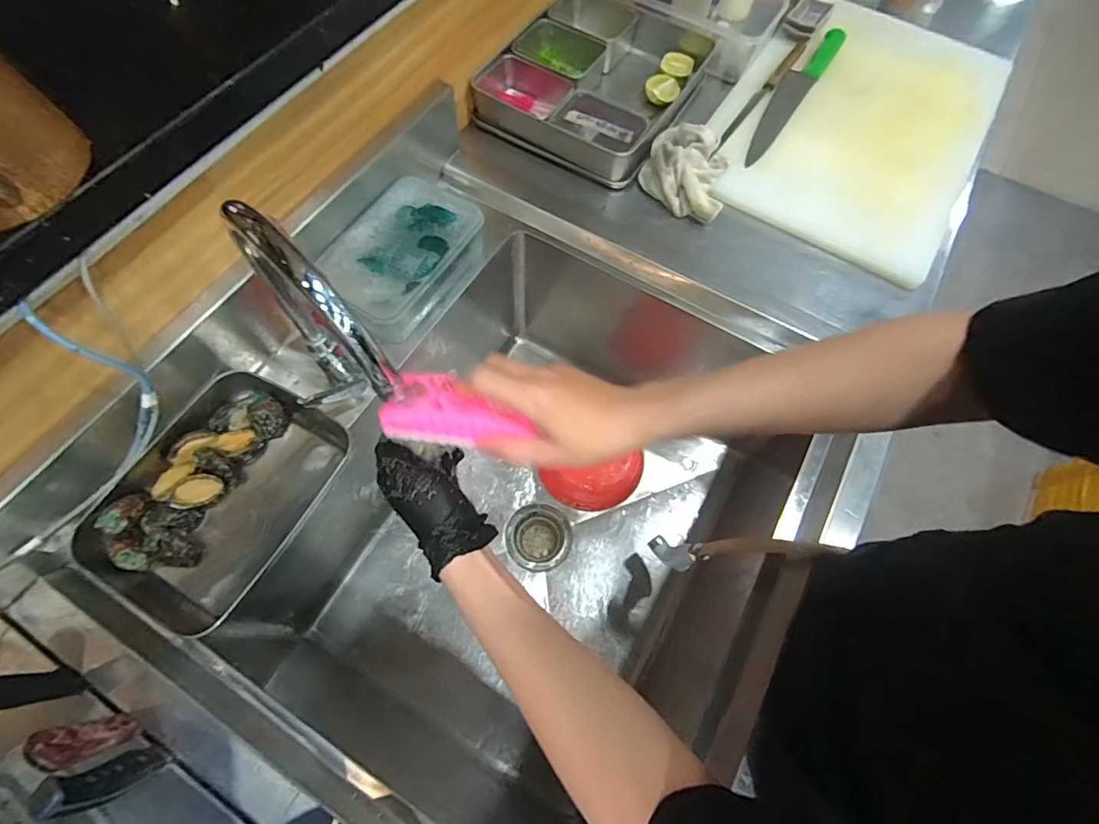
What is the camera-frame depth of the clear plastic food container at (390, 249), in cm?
68.8
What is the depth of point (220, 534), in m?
0.554
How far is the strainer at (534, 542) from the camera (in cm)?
90.1
